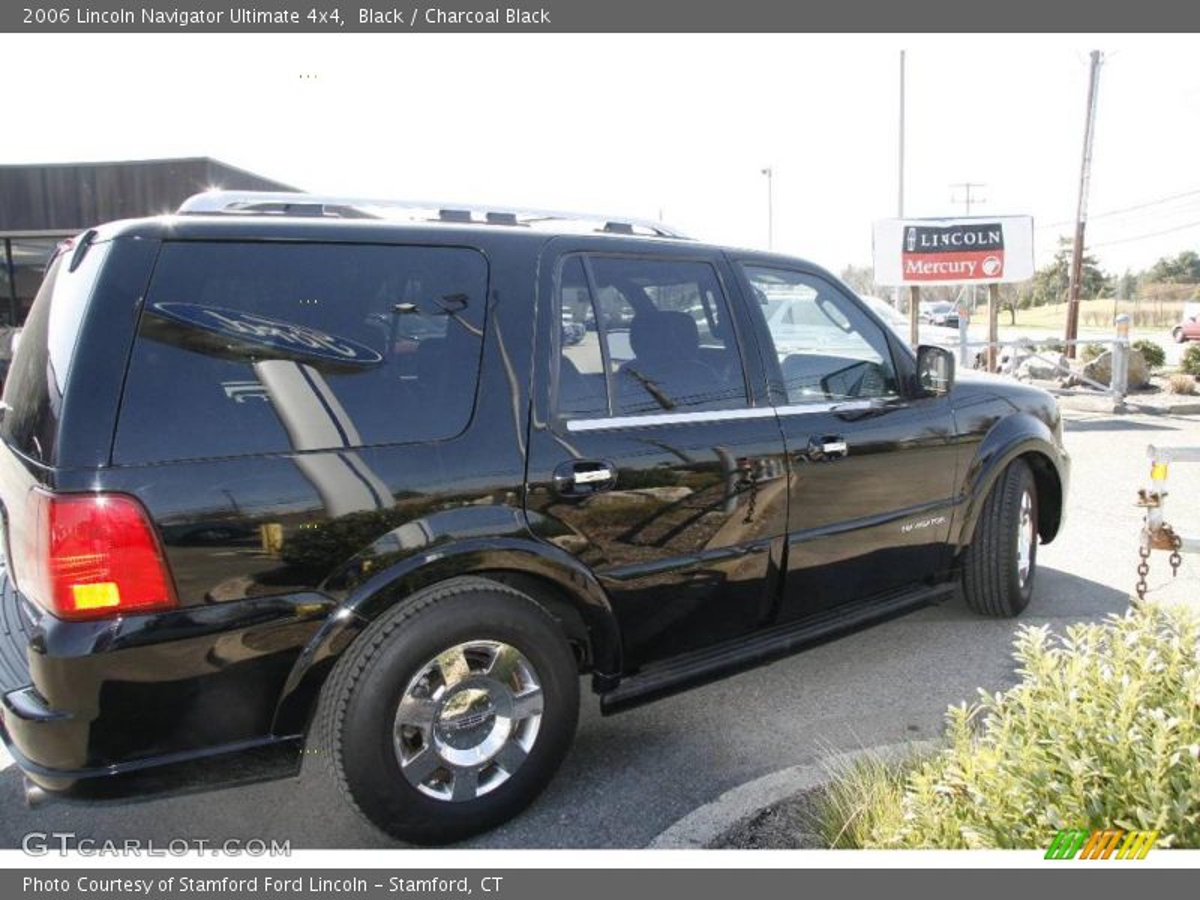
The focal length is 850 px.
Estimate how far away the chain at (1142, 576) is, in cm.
395.0
